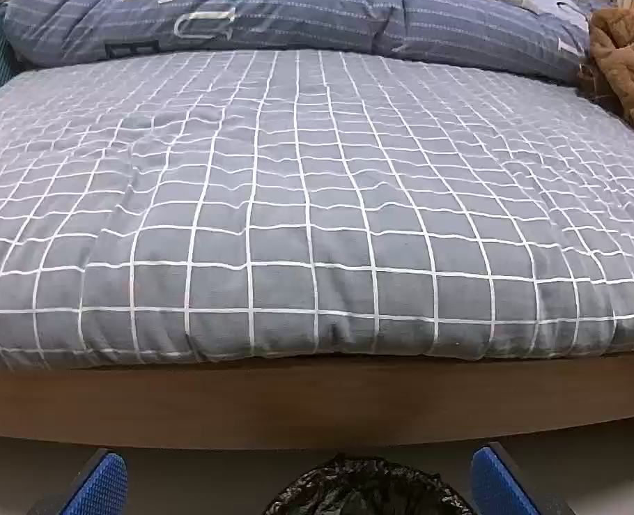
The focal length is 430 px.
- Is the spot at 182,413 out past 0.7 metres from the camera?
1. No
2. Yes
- 1
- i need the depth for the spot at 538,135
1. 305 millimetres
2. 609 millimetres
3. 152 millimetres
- 2
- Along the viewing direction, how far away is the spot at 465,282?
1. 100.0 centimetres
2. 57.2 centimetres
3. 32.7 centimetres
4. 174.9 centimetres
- 3
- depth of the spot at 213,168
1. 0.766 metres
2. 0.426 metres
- 2
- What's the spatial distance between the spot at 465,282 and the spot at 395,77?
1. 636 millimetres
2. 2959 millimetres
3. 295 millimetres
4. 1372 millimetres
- 1
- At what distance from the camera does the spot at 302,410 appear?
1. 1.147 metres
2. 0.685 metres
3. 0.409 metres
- 3
